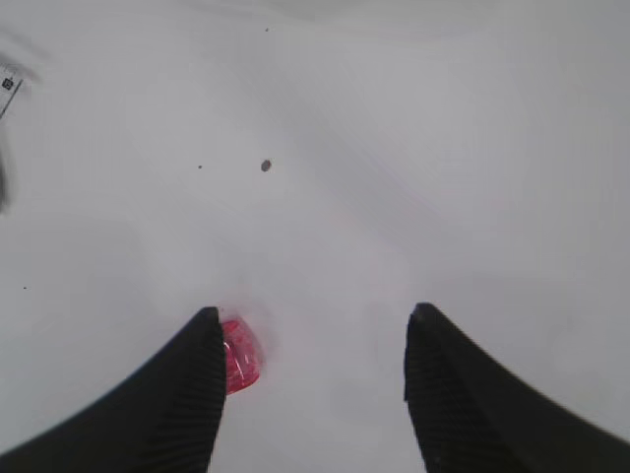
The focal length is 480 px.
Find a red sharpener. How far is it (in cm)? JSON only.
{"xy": [239, 353], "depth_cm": 27.5}
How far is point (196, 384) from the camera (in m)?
0.09
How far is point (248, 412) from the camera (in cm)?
29.3
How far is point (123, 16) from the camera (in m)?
0.27
